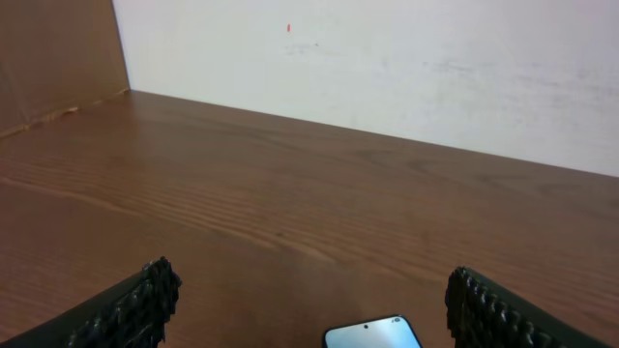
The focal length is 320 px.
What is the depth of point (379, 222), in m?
0.381
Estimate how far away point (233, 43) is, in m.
0.584
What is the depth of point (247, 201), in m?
0.389
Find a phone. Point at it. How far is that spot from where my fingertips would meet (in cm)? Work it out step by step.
Where the fingertips would meet: pixel (308, 285), depth ≈ 9.5 cm
Phone: pixel (383, 333), depth ≈ 24.8 cm
Ahead = object depth − fingertip depth = 24.8 − 9.5 = 15.3 cm
Right of the fingertips ≈ 5.8 cm
Down from the fingertips ≈ 9.2 cm
Distance = √(ahead² + right² + down²) = √(15.3² + 5.8² + 9.2²) = 18.8 cm
